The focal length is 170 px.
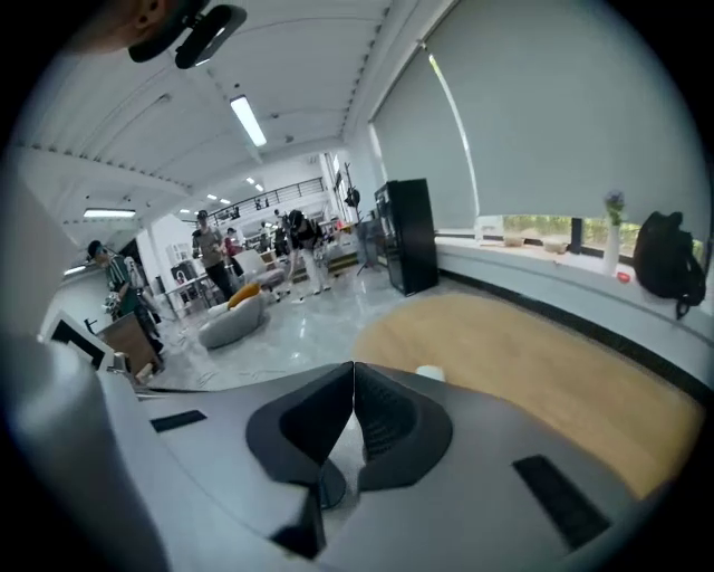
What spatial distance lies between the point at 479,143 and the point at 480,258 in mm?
968

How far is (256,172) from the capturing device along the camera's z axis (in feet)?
9.64

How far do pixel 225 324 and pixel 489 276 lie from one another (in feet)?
8.00

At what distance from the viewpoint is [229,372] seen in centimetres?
106.5

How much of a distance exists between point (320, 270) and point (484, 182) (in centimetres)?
209.0

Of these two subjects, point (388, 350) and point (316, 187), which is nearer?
point (388, 350)

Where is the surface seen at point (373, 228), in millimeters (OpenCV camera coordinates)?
(277, -926, 2789)

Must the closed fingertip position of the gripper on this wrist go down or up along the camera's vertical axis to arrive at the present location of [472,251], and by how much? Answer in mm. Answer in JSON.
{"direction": "up", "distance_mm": 320}

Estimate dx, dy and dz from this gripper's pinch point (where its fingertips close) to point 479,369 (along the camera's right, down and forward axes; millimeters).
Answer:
(244, 114, 158)

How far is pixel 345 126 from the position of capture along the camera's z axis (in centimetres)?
269.2

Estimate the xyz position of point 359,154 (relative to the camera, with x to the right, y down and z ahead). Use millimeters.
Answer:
(56, -2469, 2803)

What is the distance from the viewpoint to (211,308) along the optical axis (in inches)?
53.21

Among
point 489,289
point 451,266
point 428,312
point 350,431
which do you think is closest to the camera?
point 428,312

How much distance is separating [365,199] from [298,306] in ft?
8.49

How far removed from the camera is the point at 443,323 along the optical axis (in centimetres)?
42.9

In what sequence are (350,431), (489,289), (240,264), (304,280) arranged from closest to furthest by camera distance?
(350,431), (489,289), (240,264), (304,280)

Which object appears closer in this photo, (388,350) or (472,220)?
(388,350)

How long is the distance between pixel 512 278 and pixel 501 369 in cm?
113.9

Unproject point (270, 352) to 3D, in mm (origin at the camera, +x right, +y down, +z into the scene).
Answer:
(-711, 574, 1248)

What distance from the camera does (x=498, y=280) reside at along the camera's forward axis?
110.6 centimetres

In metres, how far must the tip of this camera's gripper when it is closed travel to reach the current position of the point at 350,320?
1.39

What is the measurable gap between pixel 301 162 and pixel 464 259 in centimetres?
513.5

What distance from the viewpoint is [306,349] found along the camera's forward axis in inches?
47.51

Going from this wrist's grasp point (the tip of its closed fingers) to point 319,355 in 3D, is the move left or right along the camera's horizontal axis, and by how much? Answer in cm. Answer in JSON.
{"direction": "left", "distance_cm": 25.1}

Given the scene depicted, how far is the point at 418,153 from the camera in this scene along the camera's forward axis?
1.68 metres

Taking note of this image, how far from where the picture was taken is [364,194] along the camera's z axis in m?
3.33

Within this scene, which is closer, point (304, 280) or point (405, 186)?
point (405, 186)
